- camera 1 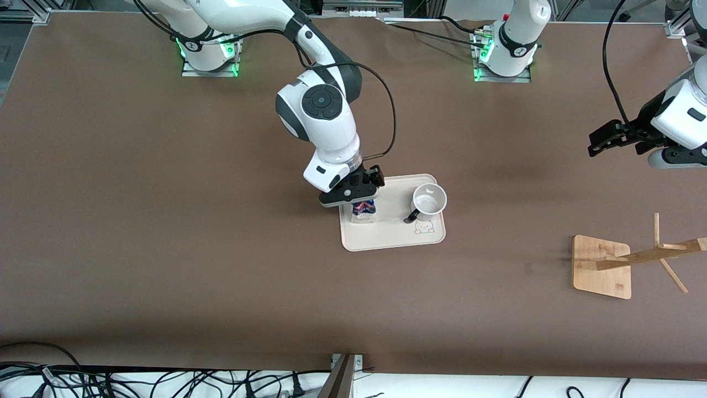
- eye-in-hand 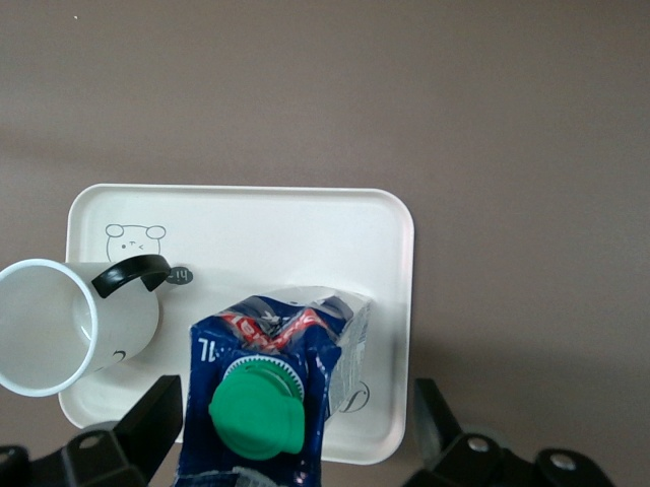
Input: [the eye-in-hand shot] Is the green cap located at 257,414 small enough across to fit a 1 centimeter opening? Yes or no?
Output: no
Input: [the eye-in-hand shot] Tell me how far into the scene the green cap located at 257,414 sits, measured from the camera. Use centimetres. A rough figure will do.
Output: 13 centimeters
